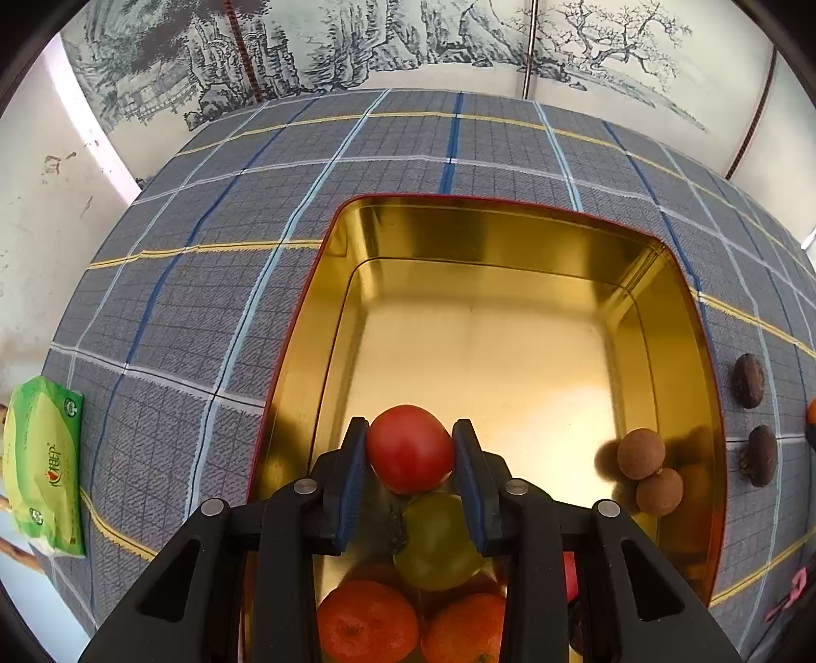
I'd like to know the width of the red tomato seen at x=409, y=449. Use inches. To grasp the red tomato seen at x=409, y=449, the gripper must open about 1.1 in.
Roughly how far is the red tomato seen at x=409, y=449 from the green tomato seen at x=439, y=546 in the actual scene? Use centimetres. The green tomato seen at x=439, y=546 lies at a distance from the red tomato seen at x=409, y=449 of about 3.5 cm.
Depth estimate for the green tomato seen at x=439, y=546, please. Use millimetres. Looking through the camera, the green tomato seen at x=439, y=546 is about 86 mm away.
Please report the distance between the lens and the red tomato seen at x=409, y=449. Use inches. The red tomato seen at x=409, y=449 is at a depth of 3.8 in.
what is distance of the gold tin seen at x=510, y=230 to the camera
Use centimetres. From where the picture was taken, the gold tin seen at x=510, y=230 is about 14.5 cm away.
